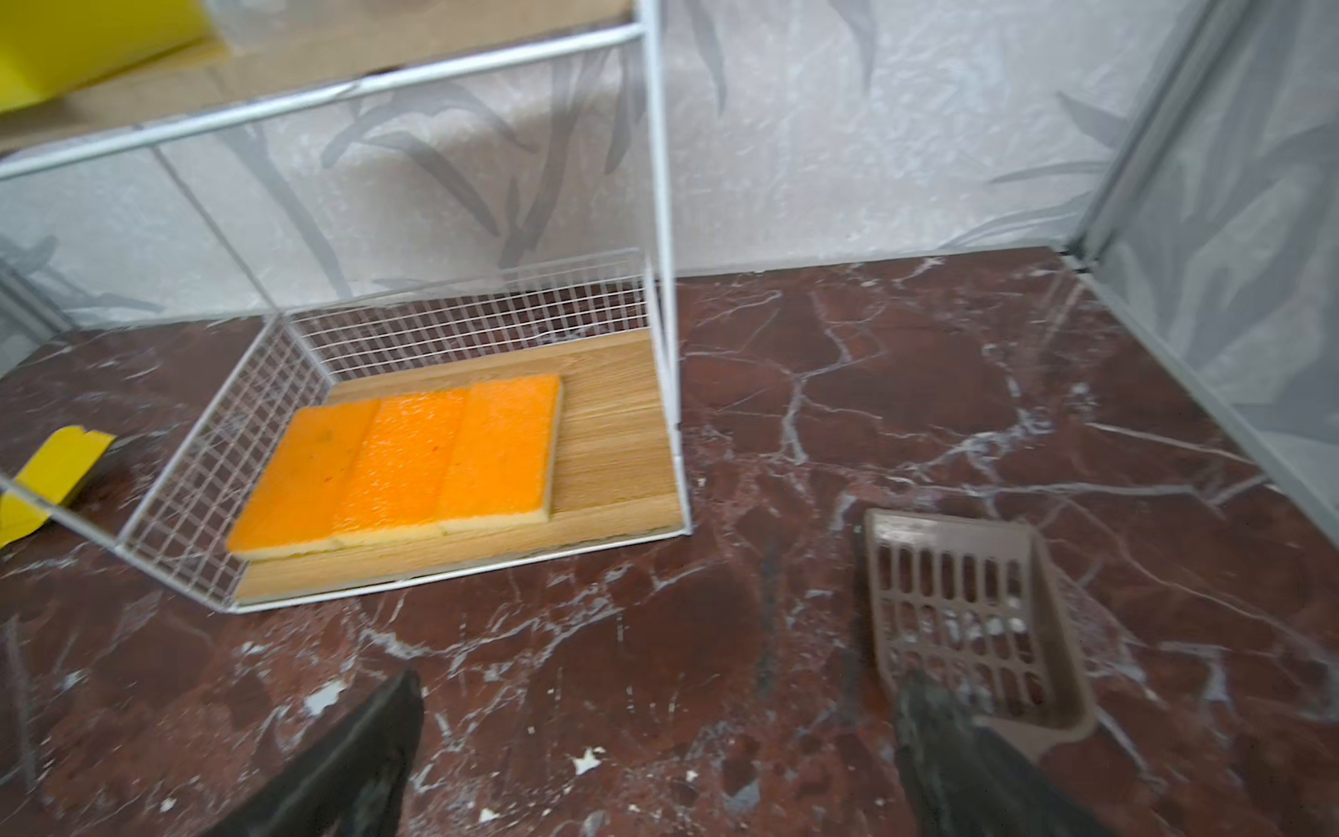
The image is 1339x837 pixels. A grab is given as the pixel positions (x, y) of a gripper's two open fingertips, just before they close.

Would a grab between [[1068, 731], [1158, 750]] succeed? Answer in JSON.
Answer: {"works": false, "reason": "finger_hits_object"}

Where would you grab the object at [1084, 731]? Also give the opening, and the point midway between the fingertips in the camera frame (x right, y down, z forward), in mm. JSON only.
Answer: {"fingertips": [[989, 621], [1100, 645]], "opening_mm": 48, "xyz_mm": [200, 101, 240]}

